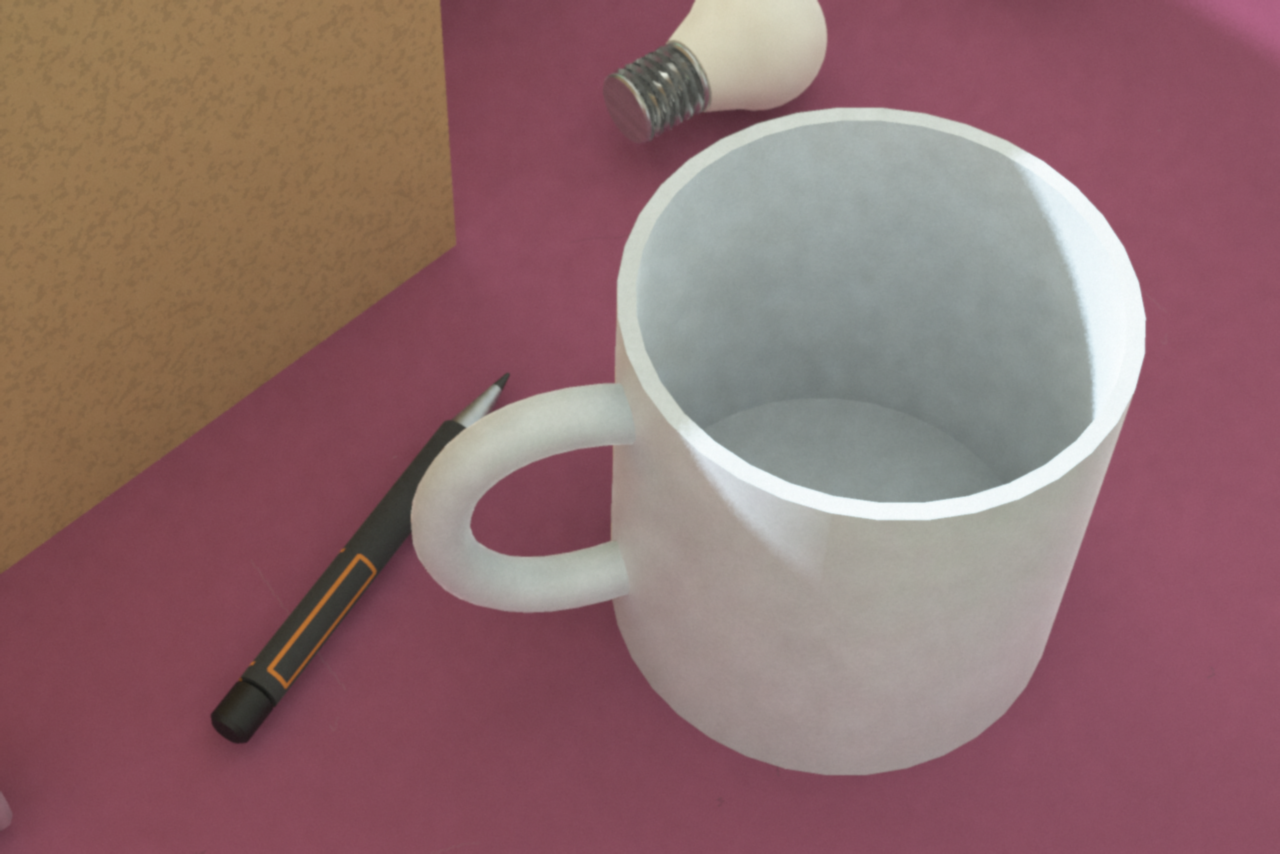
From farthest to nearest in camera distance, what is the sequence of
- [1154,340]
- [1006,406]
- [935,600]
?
[1154,340]
[1006,406]
[935,600]

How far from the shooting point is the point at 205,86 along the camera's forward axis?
0.373m

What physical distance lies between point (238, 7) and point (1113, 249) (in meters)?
0.151

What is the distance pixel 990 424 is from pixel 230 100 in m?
0.155

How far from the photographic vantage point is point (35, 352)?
38.2cm

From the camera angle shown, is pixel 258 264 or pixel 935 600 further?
pixel 258 264

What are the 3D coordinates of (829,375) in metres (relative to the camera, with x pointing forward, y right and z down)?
(0.432, 0.037, -0.010)

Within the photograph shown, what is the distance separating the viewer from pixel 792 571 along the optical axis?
0.343m

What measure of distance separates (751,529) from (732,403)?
9.6 centimetres

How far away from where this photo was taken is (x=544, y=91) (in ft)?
1.613

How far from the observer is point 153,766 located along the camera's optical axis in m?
0.392

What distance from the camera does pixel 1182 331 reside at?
1.496 ft

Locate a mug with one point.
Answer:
(842, 378)

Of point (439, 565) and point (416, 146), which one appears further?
point (416, 146)

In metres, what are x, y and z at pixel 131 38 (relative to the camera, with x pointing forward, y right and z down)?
(0.352, -0.082, -0.063)

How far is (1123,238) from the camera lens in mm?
470

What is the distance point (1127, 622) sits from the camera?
414 mm

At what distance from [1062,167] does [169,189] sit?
20.2 cm
